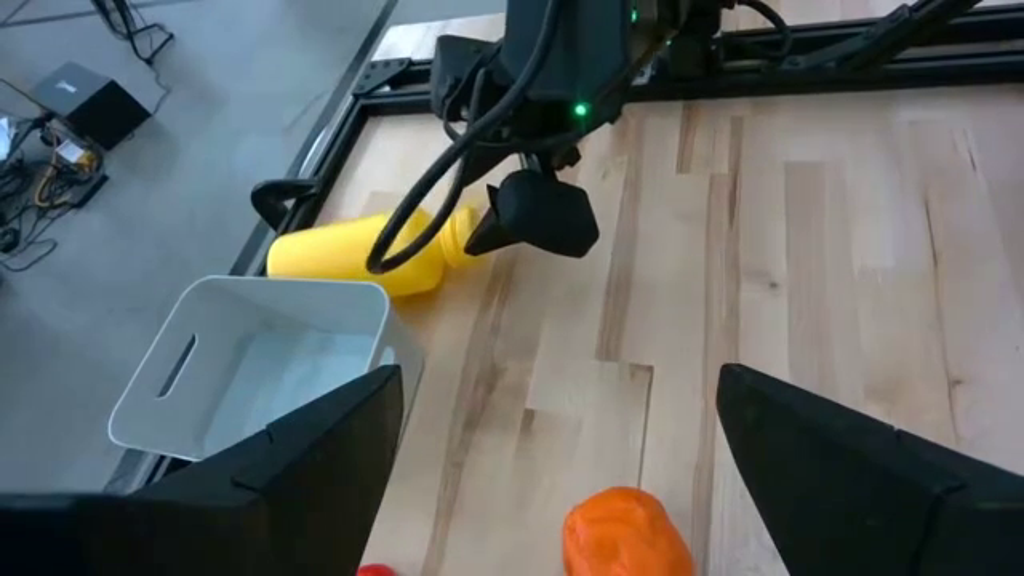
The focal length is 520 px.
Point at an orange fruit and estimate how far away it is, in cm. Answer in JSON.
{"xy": [629, 536], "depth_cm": 26.1}
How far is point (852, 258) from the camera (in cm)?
37.2
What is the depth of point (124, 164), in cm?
248.7
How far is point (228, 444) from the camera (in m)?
0.423
